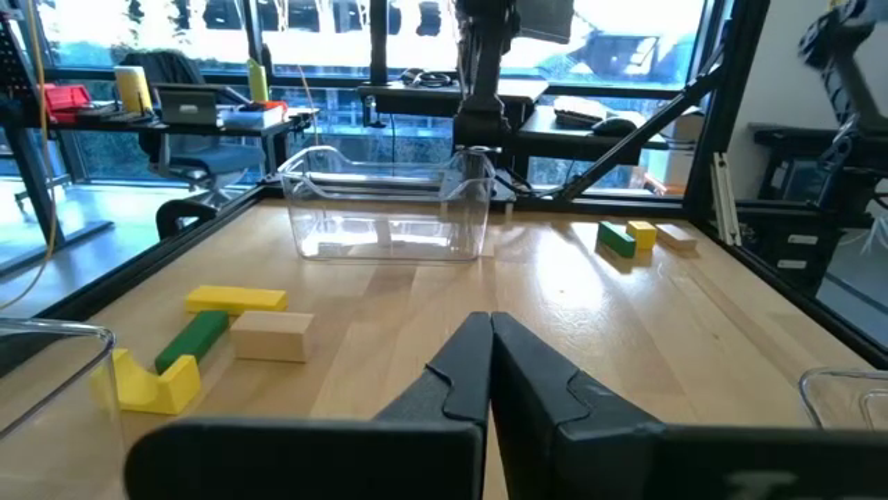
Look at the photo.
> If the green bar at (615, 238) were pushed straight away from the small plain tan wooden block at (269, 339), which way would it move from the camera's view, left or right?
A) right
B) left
A) right
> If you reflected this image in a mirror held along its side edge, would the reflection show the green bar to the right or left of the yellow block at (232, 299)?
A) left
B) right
A) left
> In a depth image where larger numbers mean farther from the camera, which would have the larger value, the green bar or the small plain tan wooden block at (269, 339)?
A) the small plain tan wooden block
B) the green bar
B) the green bar
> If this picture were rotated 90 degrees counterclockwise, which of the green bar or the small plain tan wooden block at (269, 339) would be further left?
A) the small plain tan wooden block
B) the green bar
B) the green bar
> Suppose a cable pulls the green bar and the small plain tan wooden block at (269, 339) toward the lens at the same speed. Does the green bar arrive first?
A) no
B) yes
A) no
